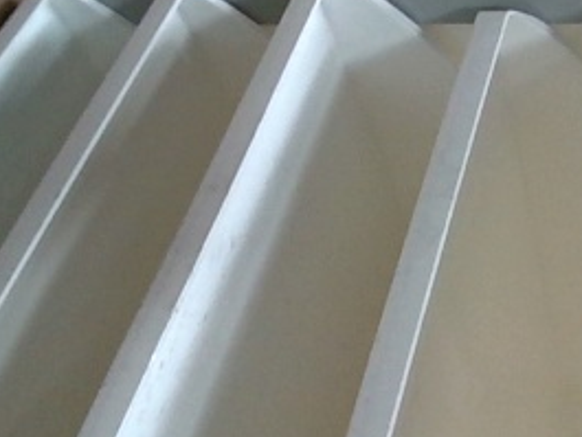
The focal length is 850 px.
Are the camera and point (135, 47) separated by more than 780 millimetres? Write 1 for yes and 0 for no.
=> 0
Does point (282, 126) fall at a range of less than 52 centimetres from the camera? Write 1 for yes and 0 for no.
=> 1
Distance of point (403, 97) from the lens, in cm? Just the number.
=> 33.6
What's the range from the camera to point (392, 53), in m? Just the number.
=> 0.331
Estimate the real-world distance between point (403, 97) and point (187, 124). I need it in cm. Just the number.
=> 8.8
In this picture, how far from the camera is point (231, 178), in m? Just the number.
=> 0.271
